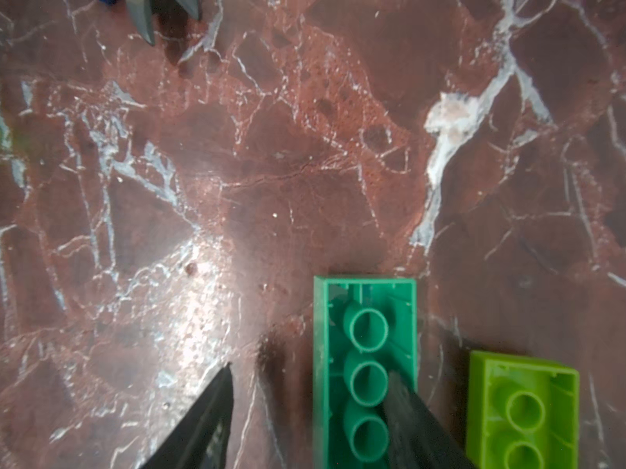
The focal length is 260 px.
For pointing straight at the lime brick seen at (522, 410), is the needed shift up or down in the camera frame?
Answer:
down
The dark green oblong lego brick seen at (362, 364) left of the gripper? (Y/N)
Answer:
N
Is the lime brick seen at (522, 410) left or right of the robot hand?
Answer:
right
